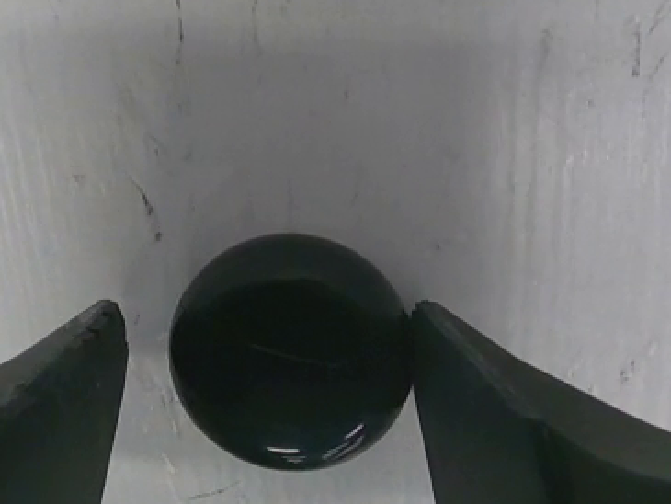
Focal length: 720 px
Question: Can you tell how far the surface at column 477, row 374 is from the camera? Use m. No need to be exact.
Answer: It's 0.11 metres away.

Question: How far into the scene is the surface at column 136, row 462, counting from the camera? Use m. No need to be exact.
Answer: I'd estimate 0.17 metres.

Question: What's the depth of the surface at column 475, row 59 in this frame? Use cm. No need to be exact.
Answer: It's about 14 centimetres away.

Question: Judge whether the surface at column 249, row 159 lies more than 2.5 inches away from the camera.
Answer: Yes.

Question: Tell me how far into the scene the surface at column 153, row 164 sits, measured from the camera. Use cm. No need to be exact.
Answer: The surface at column 153, row 164 sits about 15 centimetres away.

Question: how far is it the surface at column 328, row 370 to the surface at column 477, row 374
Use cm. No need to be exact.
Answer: Roughly 4 centimetres.

